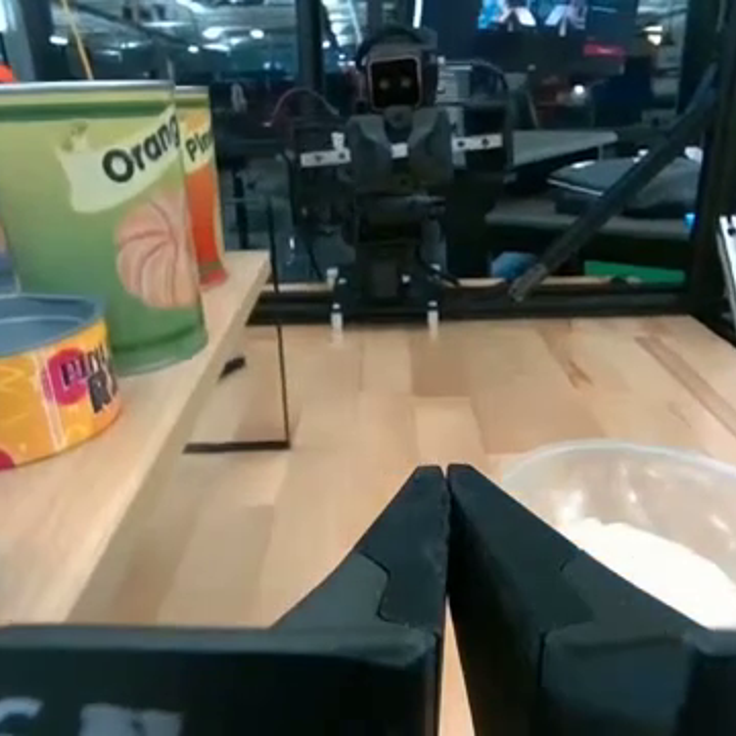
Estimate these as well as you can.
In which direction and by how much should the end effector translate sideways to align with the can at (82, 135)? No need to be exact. left by 105 millimetres
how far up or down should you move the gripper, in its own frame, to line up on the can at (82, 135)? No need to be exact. up by 55 millimetres
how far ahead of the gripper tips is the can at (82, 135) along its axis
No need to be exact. 125 millimetres
